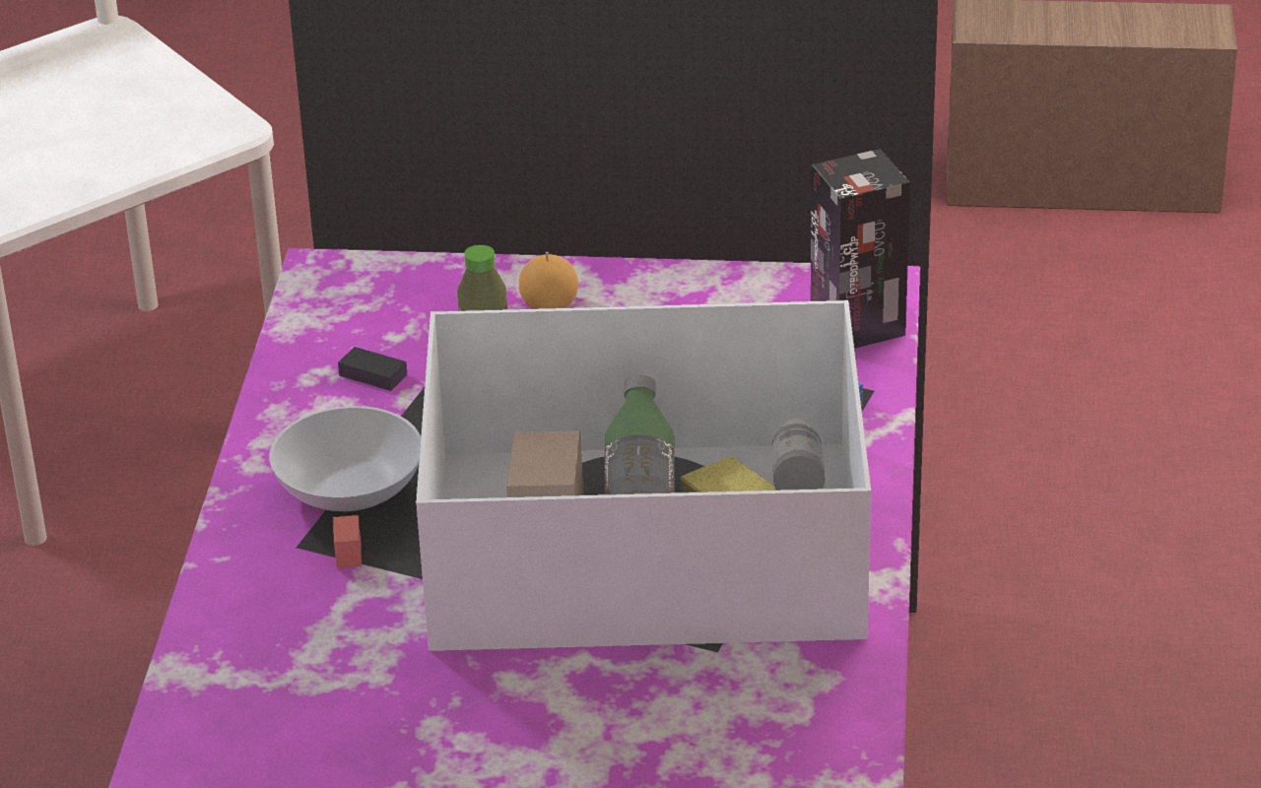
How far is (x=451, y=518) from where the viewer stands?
2.758 meters

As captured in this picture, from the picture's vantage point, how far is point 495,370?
119.18 inches

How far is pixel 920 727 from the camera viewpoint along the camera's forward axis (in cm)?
366.3

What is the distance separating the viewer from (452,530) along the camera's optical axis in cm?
276.6

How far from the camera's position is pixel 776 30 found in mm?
3379

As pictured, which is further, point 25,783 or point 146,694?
point 25,783

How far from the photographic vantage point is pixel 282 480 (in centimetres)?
298.8

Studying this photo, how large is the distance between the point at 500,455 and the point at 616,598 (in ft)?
1.040

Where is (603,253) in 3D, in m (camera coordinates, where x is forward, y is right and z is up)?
(3.569, -0.031, 0.160)

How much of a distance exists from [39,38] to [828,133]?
1.220 meters

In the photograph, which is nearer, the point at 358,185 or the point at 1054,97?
the point at 358,185

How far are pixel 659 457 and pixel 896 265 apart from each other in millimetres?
411

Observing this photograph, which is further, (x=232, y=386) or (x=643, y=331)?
(x=232, y=386)

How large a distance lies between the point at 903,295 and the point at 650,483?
44.9 centimetres

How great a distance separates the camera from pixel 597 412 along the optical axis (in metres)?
3.057

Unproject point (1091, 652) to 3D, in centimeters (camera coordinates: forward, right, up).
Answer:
(376.4, 55.5, -31.2)

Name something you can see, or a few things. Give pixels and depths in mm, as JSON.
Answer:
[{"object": "box", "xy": [862, 242], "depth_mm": 3147}, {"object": "bottle", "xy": [797, 457], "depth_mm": 2893}]

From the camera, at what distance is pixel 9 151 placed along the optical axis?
3.892 m
